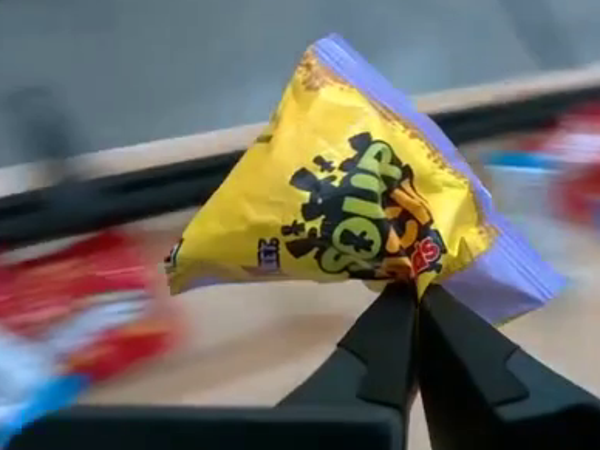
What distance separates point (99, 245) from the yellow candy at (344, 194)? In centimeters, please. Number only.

20.7

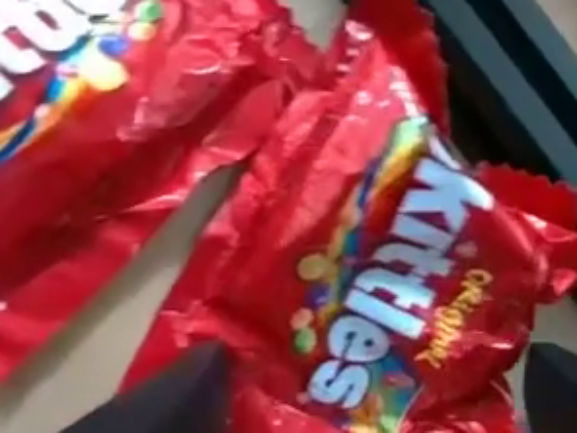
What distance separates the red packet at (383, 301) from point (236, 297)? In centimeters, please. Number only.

2.4

